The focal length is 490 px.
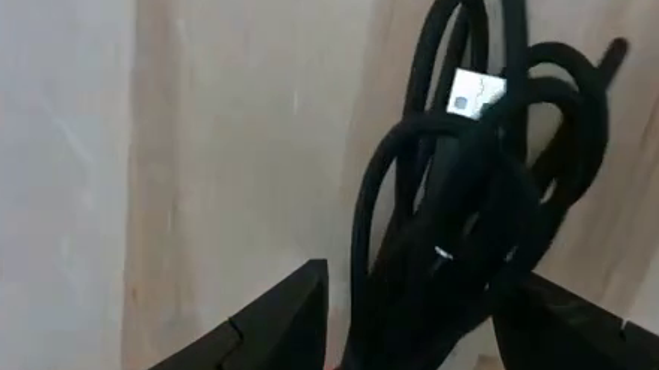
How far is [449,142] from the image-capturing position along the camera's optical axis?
0.089 metres

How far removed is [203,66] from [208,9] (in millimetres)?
11

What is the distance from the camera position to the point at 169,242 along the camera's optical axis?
115mm

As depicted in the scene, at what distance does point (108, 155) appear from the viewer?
0.359 ft

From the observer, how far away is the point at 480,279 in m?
0.084

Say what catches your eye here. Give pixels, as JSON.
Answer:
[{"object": "coiled black cable", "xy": [461, 208]}]

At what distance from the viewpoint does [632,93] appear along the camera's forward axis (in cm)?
10.0

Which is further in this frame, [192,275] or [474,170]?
[192,275]

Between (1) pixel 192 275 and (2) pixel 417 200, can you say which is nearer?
(2) pixel 417 200

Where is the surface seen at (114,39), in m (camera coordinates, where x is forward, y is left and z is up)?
(0.102, 0.043, 0.029)

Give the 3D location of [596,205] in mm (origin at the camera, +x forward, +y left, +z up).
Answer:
(108, -63, -5)

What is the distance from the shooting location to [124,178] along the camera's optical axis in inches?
4.36

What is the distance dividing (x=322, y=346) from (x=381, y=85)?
0.054 metres

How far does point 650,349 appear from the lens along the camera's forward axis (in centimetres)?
6.1

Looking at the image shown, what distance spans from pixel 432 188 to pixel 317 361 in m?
0.039

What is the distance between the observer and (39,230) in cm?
11.6

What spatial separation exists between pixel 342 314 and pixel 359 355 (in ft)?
0.078
